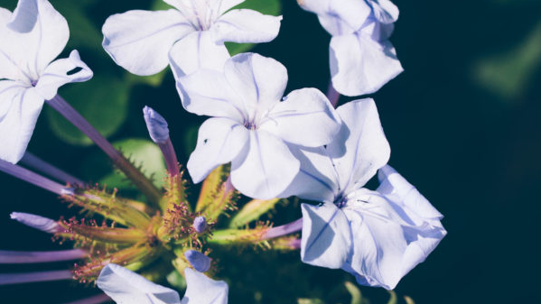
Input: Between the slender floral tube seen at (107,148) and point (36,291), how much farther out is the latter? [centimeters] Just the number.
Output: 4.2
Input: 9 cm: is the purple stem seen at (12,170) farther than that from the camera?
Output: yes
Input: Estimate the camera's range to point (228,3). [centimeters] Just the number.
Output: 15.8
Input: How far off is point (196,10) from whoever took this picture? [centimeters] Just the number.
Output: 16.1
